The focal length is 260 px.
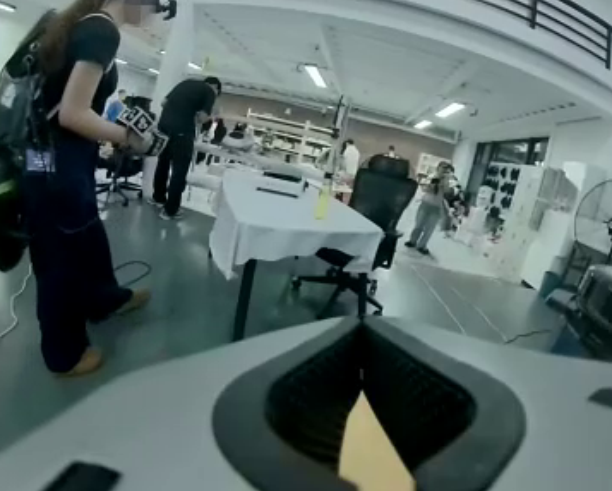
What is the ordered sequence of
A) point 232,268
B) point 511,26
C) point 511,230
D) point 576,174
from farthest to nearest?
point 511,230 → point 576,174 → point 511,26 → point 232,268

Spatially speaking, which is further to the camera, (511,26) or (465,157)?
(465,157)

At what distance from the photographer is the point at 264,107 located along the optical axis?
468.1cm

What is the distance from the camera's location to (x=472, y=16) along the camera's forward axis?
1.532 meters

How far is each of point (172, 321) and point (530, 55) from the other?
3758 millimetres

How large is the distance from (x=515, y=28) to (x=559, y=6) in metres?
1.121

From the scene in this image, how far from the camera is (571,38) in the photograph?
1407 mm

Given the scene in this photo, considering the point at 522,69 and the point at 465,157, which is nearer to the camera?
the point at 522,69

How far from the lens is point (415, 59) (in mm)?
2778

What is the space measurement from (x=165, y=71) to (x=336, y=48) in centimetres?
240.3

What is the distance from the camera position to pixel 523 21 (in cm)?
153.5

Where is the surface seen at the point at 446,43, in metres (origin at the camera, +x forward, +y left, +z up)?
(1.770, -1.310, 1.931)

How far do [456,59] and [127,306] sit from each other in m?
4.076

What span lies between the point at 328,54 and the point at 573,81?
10.697 ft

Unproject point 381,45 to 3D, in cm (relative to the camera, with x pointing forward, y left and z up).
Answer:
(269.9, -92.5, 265.5)

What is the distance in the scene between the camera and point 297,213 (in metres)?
1.126

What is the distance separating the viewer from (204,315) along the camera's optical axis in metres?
1.520

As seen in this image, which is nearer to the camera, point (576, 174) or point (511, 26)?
point (511, 26)

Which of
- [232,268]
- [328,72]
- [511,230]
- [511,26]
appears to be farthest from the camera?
[328,72]

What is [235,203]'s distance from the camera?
1.081 m

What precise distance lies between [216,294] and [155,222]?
1.316m

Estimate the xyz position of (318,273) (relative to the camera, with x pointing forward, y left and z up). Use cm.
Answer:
(225.2, -9.9, -24.4)

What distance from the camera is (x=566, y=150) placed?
242.2 centimetres
